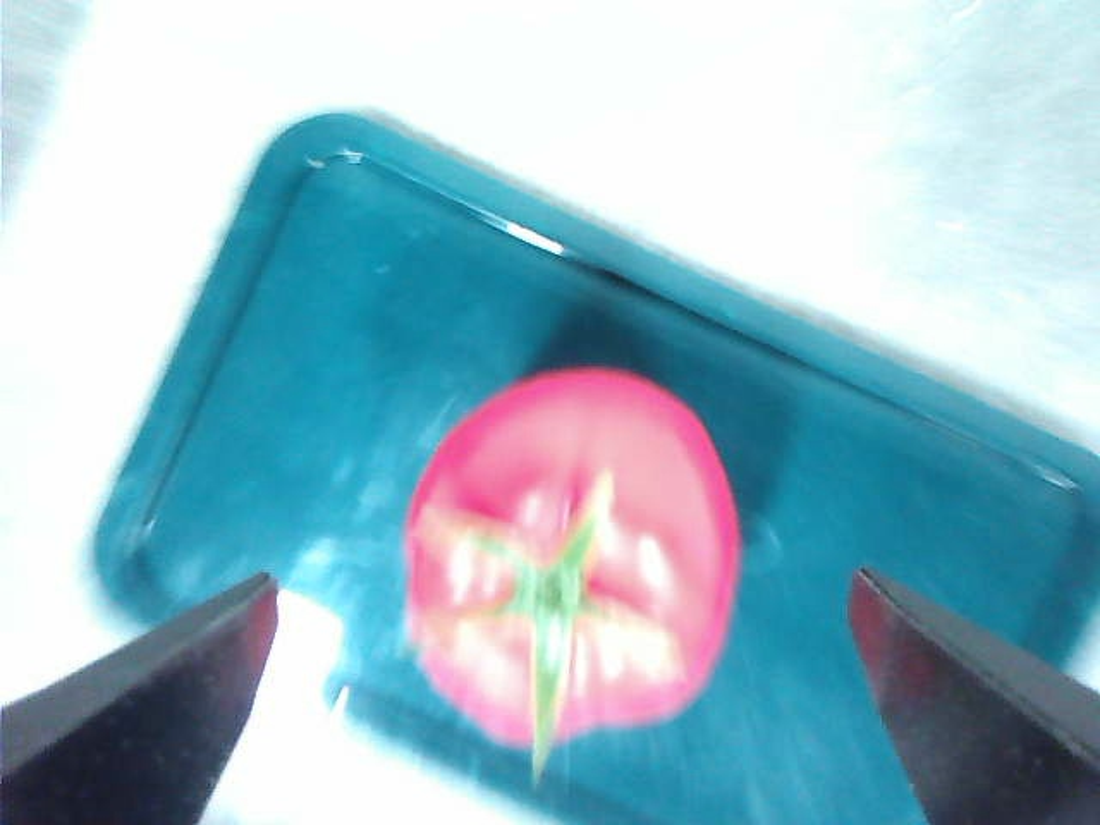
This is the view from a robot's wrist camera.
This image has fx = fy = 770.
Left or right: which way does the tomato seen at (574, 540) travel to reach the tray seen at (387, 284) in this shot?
left

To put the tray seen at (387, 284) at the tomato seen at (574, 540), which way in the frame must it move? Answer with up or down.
down

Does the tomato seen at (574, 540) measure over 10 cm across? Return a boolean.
false

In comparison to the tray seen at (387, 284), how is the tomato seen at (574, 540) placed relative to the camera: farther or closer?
closer

